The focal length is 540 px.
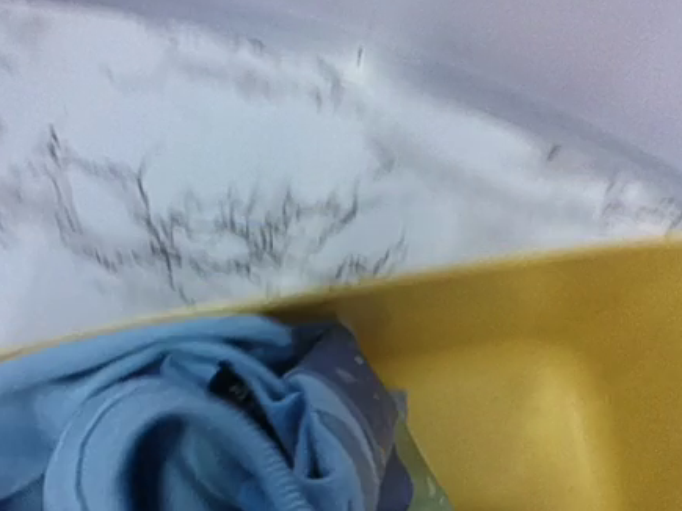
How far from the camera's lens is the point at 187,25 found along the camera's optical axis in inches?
10.17

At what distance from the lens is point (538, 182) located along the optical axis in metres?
0.254

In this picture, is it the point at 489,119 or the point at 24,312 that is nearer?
the point at 24,312

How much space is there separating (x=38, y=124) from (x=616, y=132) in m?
0.295

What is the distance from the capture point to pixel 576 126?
0.847 feet

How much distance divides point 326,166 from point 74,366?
16.0 centimetres

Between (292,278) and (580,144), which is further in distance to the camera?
(580,144)

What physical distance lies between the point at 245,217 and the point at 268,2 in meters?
0.110

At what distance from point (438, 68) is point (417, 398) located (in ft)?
0.523

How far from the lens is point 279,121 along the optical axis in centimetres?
24.8

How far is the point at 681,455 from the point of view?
0.592 ft

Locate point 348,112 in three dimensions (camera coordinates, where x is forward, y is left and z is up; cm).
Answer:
(25.3, -0.4, 6.9)

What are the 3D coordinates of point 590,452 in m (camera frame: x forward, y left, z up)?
(0.217, -0.114, -0.088)

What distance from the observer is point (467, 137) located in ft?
0.841

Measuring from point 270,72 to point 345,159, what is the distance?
0.059 meters

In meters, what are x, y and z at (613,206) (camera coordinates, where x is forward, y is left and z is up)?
(0.256, -0.141, 0.027)

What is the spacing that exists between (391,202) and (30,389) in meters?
0.174

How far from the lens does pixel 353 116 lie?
25.3 centimetres

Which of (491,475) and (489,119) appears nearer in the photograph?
(491,475)

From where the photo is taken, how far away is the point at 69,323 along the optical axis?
0.703ft

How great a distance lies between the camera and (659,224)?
257mm
